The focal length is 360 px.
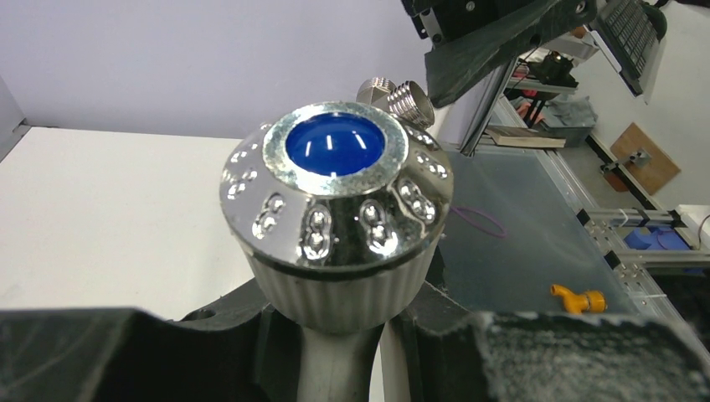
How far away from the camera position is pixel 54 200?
646 millimetres

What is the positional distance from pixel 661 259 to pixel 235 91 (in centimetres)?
99.3

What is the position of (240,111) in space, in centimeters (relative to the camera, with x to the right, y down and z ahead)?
(-27.7, -21.7, 84.3)

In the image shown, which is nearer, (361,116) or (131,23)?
(361,116)

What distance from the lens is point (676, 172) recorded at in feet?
6.854

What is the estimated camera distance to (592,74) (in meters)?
2.586

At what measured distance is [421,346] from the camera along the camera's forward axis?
4.4cm

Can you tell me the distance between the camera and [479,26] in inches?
8.83

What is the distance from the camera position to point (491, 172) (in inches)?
35.70

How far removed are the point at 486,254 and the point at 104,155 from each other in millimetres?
801

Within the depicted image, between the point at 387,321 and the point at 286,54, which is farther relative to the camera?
the point at 286,54

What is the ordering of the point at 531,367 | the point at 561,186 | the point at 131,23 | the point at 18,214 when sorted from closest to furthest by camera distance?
the point at 531,367 → the point at 18,214 → the point at 131,23 → the point at 561,186

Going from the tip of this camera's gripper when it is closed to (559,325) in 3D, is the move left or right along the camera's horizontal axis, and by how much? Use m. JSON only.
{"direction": "right", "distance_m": 0.023}

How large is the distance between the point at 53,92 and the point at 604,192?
2.711m

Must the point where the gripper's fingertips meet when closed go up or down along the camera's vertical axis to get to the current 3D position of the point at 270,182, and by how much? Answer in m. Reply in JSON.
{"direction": "up", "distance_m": 0.021}

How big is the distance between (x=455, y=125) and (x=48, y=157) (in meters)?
0.885

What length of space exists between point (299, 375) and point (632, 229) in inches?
38.73

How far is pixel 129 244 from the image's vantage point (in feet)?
1.992

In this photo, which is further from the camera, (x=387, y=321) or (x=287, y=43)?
(x=287, y=43)

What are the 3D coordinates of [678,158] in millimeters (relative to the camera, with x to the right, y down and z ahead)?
(1841, -267, 2073)

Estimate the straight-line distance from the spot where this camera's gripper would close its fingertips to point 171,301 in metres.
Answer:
0.511

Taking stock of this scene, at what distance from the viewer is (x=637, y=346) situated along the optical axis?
0.032 metres

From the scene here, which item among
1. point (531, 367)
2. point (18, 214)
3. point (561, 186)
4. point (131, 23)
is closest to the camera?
point (531, 367)

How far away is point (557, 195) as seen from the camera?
0.885m

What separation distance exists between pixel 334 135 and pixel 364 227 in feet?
0.073

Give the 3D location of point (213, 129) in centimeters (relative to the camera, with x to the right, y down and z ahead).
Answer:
(-35.2, -18.2, 86.9)

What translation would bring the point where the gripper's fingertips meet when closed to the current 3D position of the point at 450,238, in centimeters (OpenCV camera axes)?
(18.6, 5.0, 58.0)
